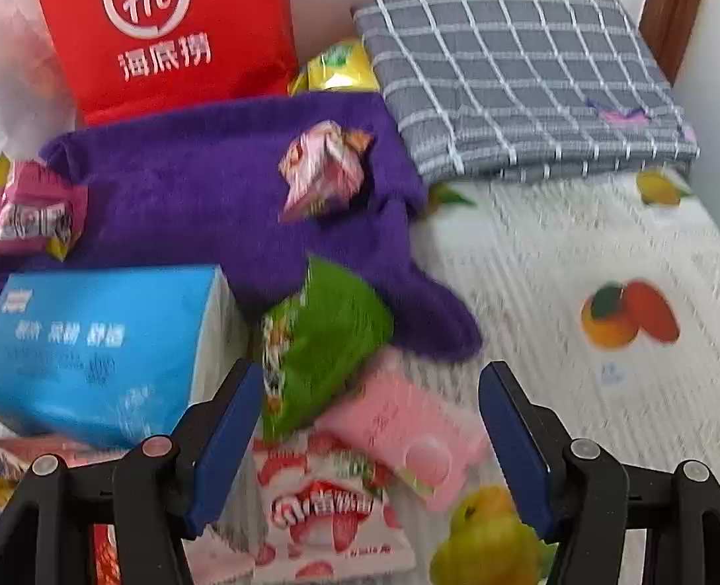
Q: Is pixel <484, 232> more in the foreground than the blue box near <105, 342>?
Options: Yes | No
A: No
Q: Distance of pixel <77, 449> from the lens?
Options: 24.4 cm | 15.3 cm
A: 15.3 cm
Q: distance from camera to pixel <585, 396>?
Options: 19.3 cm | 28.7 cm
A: 19.3 cm
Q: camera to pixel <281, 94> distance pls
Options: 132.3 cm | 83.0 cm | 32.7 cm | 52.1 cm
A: 32.7 cm
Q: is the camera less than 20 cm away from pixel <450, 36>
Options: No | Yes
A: No
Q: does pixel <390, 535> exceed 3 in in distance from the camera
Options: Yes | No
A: Yes
